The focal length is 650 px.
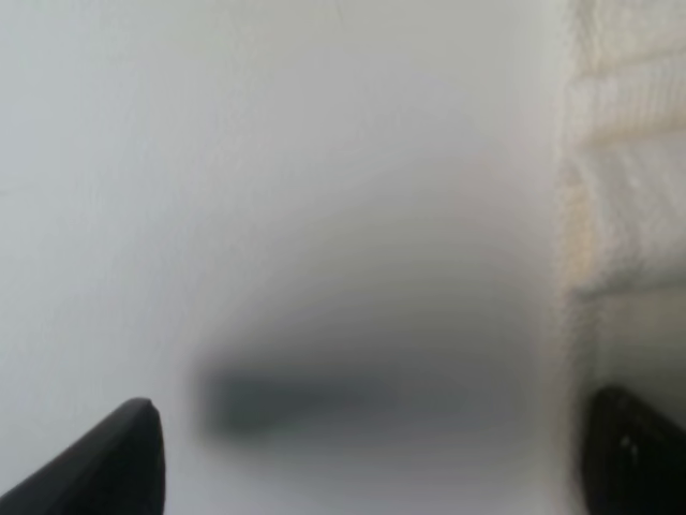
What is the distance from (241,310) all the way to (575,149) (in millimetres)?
63

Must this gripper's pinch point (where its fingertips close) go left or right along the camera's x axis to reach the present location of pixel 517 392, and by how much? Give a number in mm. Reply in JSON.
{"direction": "right", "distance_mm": 28}

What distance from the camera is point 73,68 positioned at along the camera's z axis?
0.10 m

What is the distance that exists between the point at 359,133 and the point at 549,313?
0.05 m

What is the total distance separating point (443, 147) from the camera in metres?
0.10

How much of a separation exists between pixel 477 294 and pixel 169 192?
0.06m

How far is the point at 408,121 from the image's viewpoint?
0.10 meters

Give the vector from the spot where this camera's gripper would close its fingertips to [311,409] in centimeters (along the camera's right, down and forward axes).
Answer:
(-1.1, -0.2, 0.0)

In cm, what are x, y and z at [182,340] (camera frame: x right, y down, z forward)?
(-3.1, 1.4, 12.0)

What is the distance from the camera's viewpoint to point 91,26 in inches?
3.99

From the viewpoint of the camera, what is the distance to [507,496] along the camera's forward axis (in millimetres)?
128

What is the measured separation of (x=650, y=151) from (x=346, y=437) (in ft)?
0.24

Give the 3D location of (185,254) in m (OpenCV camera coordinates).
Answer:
(-0.029, -0.001, 0.114)

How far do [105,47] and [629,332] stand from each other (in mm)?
99

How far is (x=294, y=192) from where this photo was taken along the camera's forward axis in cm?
10.9

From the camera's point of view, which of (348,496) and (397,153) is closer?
(397,153)

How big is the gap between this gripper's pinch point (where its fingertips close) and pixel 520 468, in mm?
31

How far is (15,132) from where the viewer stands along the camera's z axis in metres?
0.11

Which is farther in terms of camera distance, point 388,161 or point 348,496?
point 348,496

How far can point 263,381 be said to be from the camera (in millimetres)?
122

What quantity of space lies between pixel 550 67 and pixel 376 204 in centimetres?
3.4

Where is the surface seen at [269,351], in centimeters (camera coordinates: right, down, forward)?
(-1.5, 1.6, 12.0)

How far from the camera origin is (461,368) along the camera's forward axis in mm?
119
